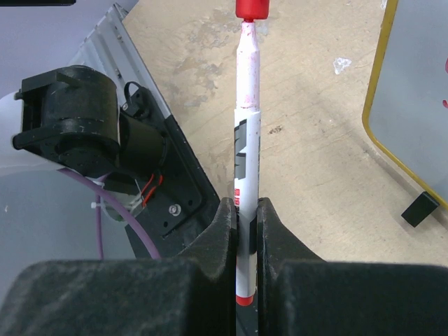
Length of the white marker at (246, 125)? I'd put the white marker at (246, 125) at 11.4 cm.
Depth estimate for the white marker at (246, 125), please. Looks like 11.3 cm.
